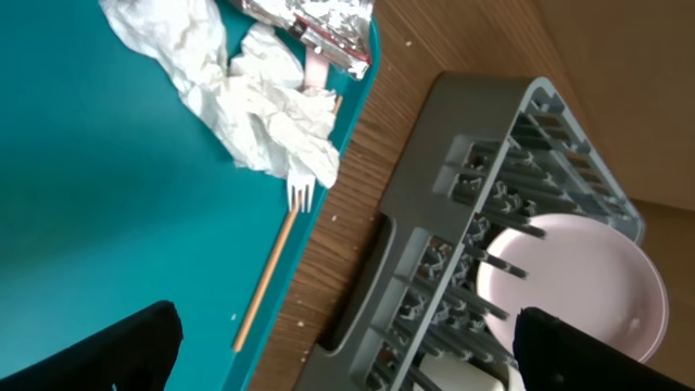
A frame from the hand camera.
Seen from the hand camera, aiming at the white napkin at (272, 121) calls for a shift up.
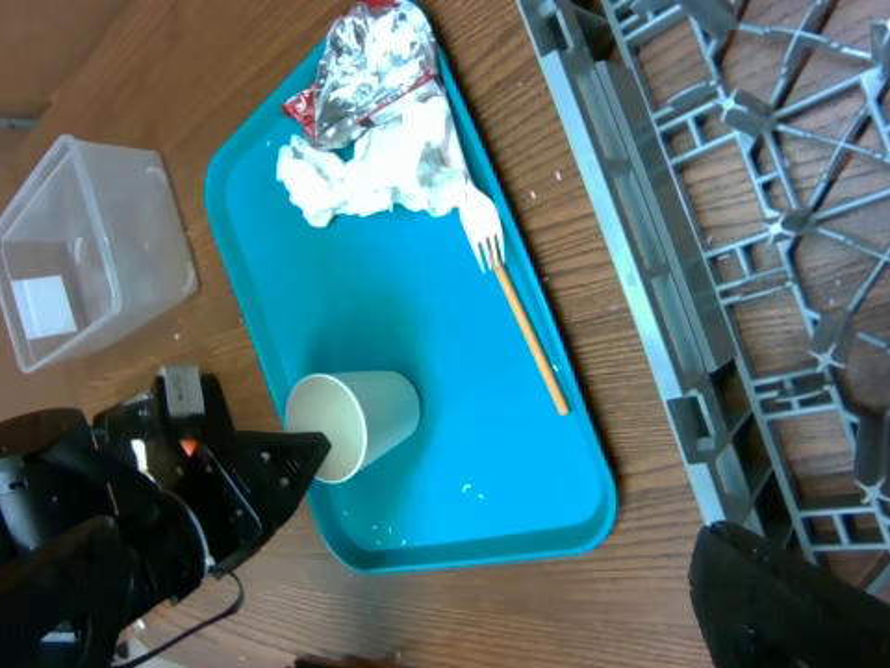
Seen from the hand camera, aiming at the grey rack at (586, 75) calls for a shift up.
